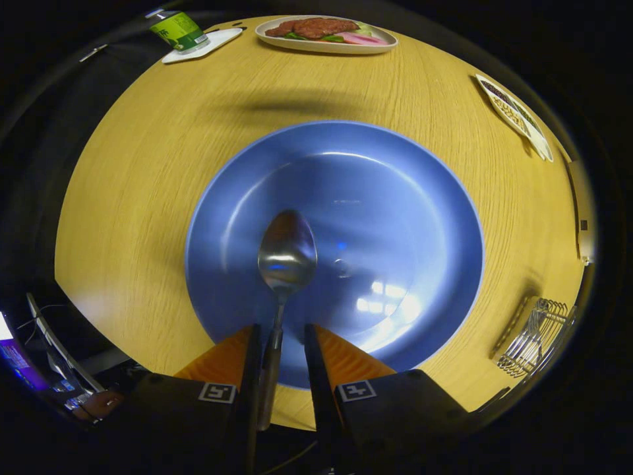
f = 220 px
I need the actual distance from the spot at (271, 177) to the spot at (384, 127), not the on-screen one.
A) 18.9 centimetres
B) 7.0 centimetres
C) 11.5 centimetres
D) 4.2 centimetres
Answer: C
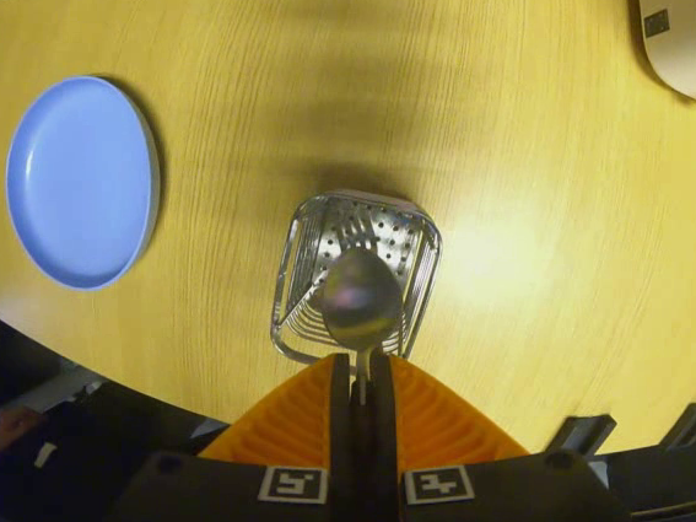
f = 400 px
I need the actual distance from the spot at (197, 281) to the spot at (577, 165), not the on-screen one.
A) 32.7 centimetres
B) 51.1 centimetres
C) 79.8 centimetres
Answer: A
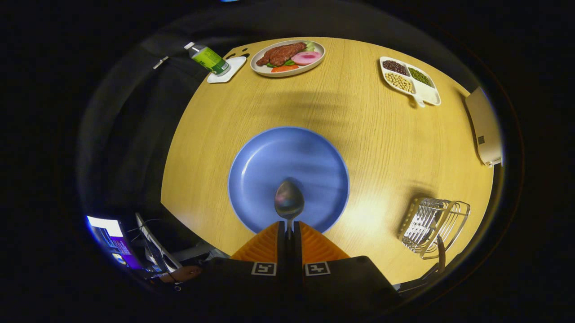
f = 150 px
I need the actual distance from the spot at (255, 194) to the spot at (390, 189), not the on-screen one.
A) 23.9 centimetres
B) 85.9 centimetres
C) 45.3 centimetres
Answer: A
